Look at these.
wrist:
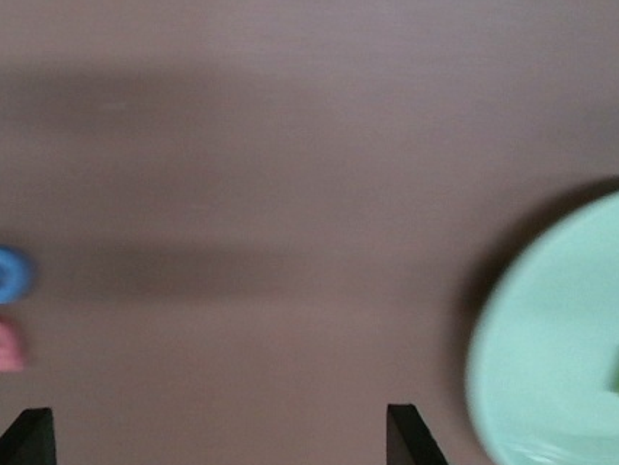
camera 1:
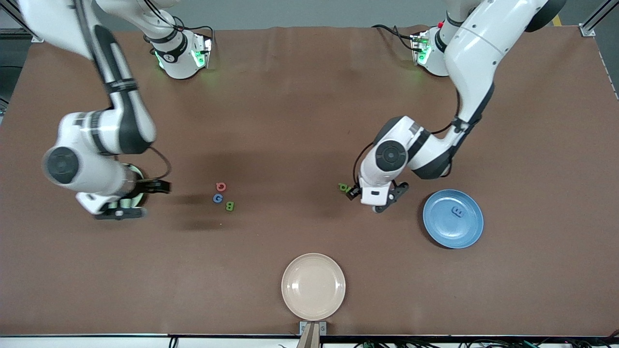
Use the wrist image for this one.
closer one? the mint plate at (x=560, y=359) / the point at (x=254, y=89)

The point at (x=254, y=89) is nearer.

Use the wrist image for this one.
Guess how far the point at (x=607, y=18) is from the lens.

Looks like 28.2 centimeters.

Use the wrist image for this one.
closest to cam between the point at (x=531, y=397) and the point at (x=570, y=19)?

The point at (x=570, y=19) is in front.

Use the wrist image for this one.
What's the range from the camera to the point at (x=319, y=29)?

Maybe 26.8 centimeters.

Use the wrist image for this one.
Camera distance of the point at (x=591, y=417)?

Roughly 34.5 centimeters from the viewpoint.

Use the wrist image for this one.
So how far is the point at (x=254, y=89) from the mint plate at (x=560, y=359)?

~22.7 centimeters

